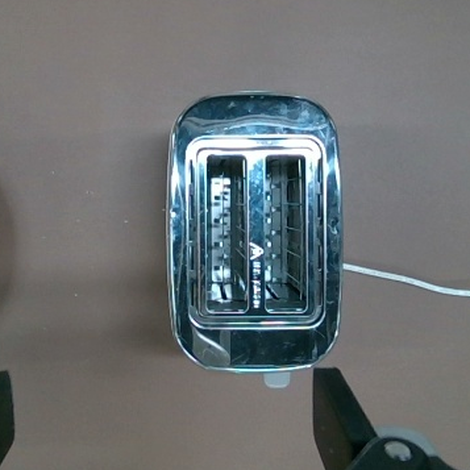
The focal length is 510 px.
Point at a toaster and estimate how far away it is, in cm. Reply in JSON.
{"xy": [254, 231], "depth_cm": 45.3}
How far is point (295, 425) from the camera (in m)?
0.63
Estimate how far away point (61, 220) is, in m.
0.64
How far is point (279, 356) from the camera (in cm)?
44.9
